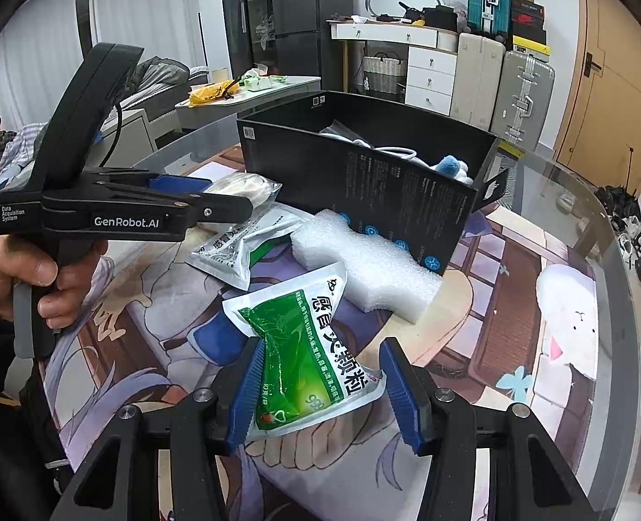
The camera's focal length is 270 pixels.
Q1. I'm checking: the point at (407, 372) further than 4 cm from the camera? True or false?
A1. True.

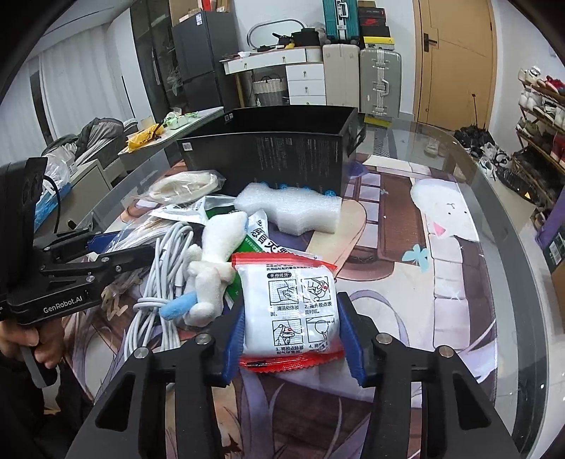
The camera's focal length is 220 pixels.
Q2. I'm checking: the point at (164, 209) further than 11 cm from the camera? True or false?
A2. True.

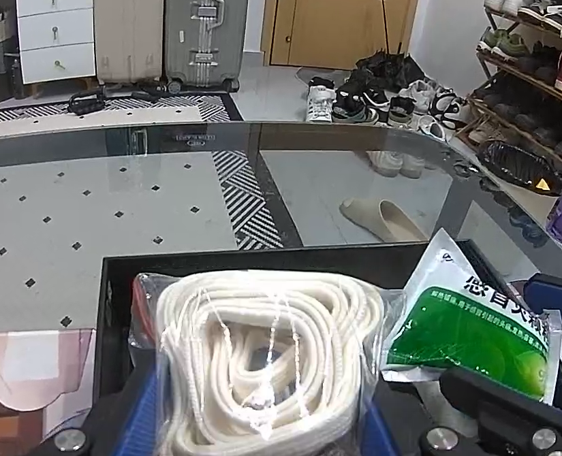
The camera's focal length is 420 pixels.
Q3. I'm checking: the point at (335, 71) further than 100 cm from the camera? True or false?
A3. True.

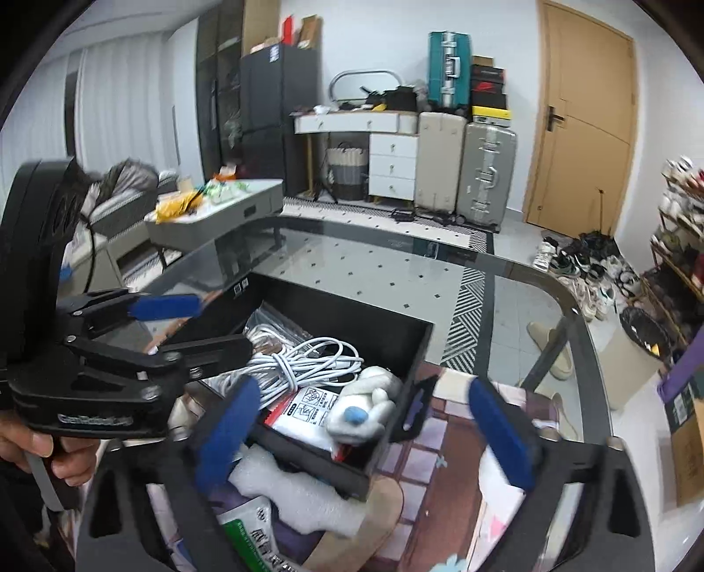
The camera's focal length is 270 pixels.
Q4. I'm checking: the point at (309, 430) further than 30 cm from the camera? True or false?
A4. False.

